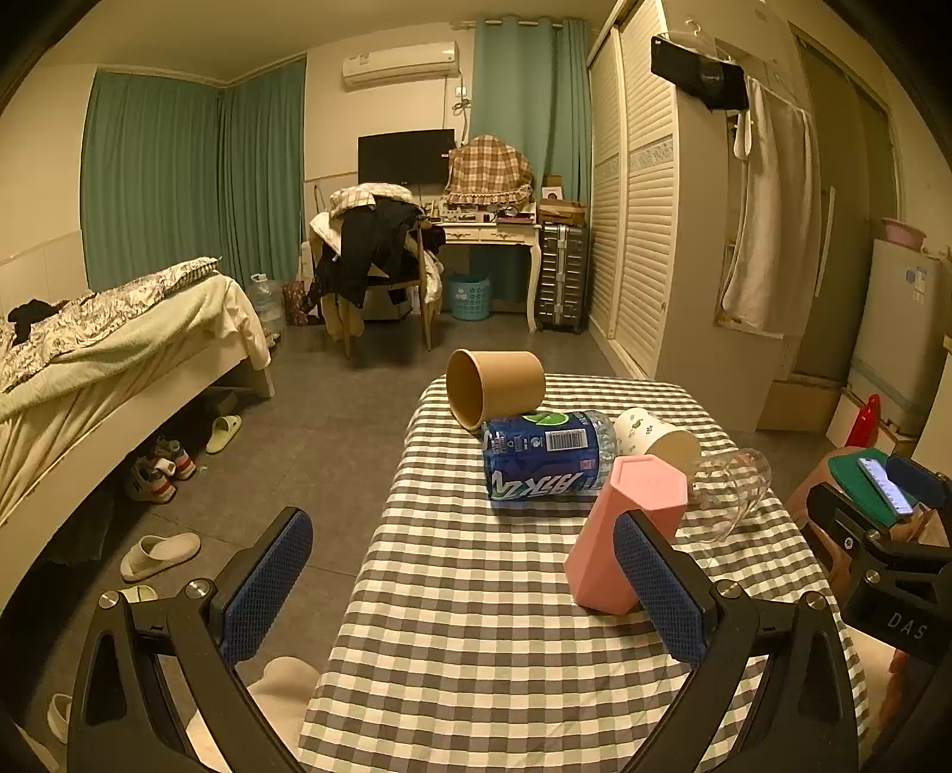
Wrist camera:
<question>Horizontal direction for moving the brown paper cup at (487, 385) to the white paper cup at (639, 433)? (left/right)</question>
<answer>right</answer>
<question>For grasp planning: is the width of the plastic bottle at (534, 455) less than 1 in? Answer yes or no.</question>
<answer>no</answer>
<question>The spot occupied by the plastic bottle at (534, 455) is where the brown paper cup at (487, 385) needs to end up; what move in the camera's left/right, up/down and forward/back directions gets it there? Use inches. Positive means right and down and forward.</question>
<answer>1.2, 2.3, -3.5</answer>
